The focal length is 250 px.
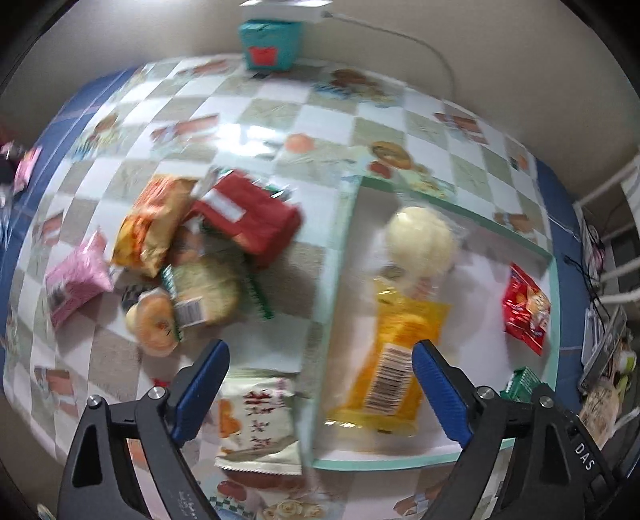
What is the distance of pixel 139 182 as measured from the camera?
7.83 inches

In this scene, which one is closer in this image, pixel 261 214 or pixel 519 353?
pixel 261 214

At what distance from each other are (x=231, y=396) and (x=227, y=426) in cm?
2.4

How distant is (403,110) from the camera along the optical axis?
27.5 cm

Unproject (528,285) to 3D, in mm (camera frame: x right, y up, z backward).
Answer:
(225, -11, -194)

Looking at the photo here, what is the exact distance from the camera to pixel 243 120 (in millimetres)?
234

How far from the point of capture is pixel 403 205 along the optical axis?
0.176 meters

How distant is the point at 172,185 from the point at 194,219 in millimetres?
39

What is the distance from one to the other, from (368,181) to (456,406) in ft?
0.593

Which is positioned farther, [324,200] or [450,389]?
[324,200]

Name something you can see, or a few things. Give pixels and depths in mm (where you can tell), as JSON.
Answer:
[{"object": "wrapped round bun", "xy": [420, 244], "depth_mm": 163}, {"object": "tray", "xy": [400, 464], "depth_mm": 140}, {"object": "pink packet", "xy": [76, 276]}, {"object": "round cake", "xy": [154, 320], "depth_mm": 145}, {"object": "checked tabletop", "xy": [256, 116], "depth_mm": 237}, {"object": "pale wafer pack", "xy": [204, 290], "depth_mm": 163}]

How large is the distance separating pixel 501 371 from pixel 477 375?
0.039 m

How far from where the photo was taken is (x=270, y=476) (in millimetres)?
148

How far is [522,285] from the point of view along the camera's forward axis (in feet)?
0.639

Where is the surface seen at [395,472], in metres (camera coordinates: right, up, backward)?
(0.069, -0.177, -0.160)

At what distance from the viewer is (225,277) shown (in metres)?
0.166

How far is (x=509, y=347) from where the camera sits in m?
0.202
